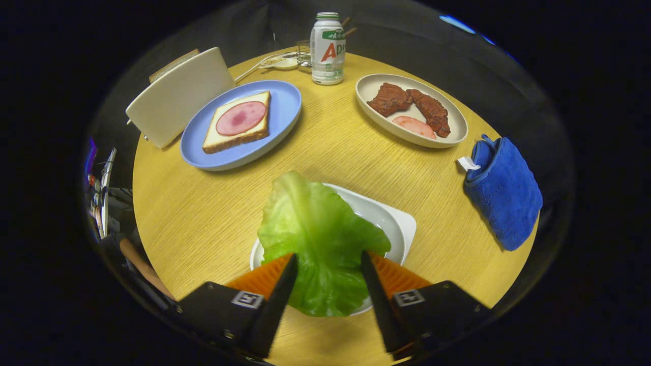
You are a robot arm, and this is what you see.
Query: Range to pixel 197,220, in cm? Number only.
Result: 15.6
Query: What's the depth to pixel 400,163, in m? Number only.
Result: 0.197
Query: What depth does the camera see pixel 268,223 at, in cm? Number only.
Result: 13.4
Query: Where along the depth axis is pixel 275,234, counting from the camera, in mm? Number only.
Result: 133
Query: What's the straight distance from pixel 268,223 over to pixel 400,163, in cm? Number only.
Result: 17.0
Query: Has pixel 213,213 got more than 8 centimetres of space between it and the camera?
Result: Yes
